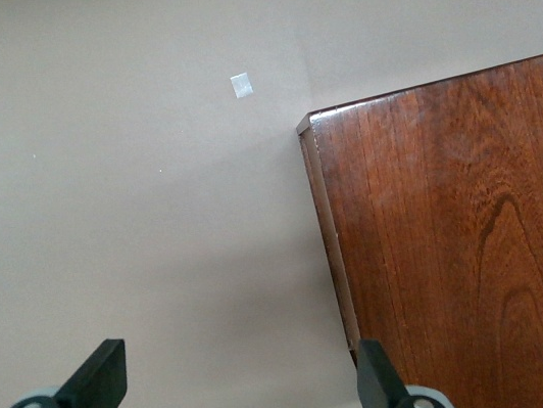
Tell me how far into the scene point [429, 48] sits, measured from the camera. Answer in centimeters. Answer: 54.2 centimeters
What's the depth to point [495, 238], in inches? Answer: 14.3 inches
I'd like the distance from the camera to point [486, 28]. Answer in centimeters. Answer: 54.0 centimeters
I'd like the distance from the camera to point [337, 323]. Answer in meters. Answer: 0.589 meters
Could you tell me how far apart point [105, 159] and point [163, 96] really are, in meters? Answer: 0.122 meters
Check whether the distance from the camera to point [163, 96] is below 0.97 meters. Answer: yes
